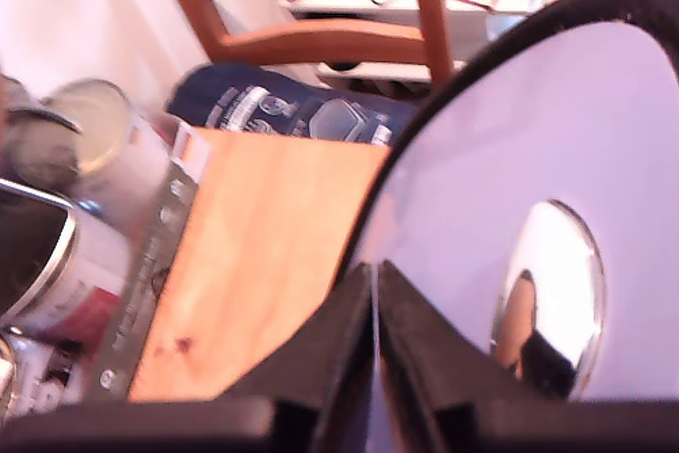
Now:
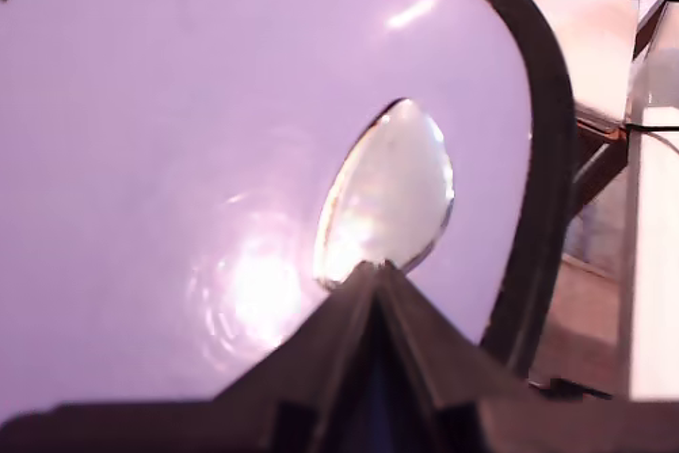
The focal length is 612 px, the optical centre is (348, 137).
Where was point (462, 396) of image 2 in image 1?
on the gripper
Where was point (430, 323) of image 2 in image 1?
on the gripper
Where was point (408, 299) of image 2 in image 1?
on the gripper
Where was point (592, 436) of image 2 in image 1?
on the gripper
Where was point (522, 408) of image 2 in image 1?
on the gripper
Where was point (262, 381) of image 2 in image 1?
on the gripper
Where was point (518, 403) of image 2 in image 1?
on the gripper
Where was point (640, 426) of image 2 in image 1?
on the gripper
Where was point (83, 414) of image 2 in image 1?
on the gripper
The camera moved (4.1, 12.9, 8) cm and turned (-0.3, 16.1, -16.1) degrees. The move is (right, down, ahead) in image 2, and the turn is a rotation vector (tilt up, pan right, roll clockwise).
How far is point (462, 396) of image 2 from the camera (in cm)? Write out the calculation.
Same point in image 1: it moves with the camera, so can't triangulate
Depth ≈ 7.8 cm
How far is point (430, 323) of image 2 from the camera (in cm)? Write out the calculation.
Same point in image 1: it moves with the camera, so can't triangulate
Depth ≈ 10.0 cm
